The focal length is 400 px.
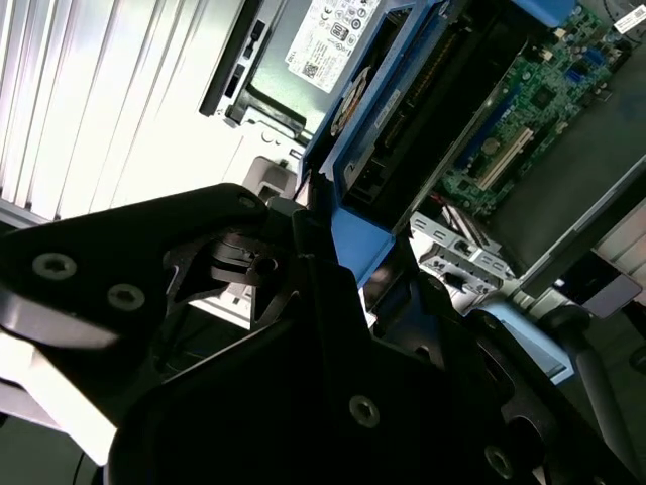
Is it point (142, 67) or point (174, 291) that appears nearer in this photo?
point (174, 291)

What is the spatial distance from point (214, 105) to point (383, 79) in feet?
0.667

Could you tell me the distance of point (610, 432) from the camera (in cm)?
53.9

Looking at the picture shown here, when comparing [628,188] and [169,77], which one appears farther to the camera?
[169,77]

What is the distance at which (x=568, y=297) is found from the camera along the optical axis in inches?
23.50

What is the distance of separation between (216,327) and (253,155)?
52.73 inches

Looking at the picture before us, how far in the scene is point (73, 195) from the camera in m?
0.543

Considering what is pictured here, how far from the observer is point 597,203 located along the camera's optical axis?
0.348m

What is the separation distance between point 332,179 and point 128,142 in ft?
1.455

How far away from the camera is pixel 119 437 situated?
0.054m

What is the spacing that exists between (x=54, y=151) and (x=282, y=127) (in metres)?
0.370

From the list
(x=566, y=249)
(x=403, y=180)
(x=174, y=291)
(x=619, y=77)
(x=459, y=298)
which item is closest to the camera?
(x=174, y=291)

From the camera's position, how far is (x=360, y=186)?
137 mm

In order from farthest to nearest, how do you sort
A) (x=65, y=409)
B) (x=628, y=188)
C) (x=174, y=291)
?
(x=628, y=188)
(x=174, y=291)
(x=65, y=409)

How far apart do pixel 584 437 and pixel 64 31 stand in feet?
1.863

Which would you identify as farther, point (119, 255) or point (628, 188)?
point (628, 188)

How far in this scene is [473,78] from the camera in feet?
0.404

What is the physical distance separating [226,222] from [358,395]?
0.052 meters

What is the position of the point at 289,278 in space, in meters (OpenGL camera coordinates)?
(-0.008, -0.009, -0.098)

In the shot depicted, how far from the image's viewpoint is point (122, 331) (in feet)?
0.204

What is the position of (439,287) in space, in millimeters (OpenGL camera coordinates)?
(37, -15, -125)

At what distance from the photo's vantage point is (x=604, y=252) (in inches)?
22.35

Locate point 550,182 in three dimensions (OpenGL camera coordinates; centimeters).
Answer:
(25.1, 6.3, -43.3)
